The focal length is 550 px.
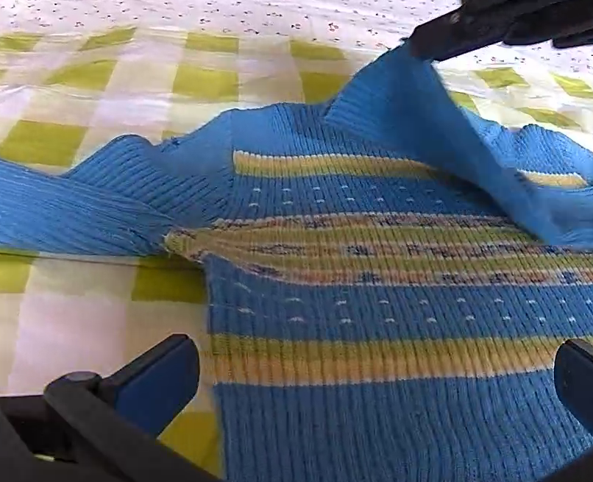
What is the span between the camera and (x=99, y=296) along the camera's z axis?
0.257m

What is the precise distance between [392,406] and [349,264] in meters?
0.089

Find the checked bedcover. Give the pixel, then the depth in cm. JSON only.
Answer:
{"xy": [6, 315], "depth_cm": 24.1}

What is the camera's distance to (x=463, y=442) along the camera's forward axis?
21.5cm

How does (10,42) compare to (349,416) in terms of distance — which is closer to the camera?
(349,416)

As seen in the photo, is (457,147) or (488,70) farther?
(488,70)

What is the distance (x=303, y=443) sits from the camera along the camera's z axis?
21.3 centimetres

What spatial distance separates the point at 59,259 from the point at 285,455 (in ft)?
0.501

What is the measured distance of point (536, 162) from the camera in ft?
1.372

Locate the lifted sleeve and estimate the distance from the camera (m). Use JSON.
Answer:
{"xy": [445, 137], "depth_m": 0.347}

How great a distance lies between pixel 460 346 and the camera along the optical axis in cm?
25.5

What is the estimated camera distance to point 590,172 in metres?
0.415

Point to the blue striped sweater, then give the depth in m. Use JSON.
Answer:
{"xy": [410, 292], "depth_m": 0.282}

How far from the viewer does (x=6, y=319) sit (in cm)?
24.0

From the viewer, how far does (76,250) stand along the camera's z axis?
27.3 centimetres

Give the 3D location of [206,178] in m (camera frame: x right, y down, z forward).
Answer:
(-0.055, -0.037, 0.327)

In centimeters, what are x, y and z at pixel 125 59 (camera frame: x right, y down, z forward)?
(-16.0, -16.2, 46.7)

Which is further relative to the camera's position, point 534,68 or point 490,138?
point 534,68

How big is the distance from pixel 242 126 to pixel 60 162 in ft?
0.423

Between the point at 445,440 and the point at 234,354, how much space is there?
0.319 feet
